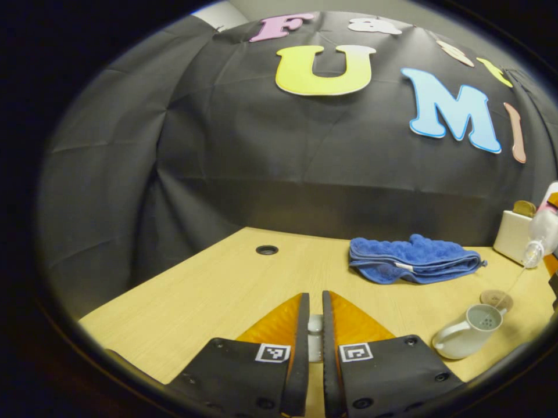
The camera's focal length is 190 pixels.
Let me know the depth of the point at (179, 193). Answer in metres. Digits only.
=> 0.602
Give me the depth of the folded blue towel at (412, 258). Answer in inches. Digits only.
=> 12.8
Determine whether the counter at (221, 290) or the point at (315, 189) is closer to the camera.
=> counter at (221, 290)
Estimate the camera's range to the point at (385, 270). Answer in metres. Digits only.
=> 0.311
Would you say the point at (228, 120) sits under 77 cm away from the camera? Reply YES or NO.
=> YES
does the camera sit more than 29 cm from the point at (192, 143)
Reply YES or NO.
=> YES
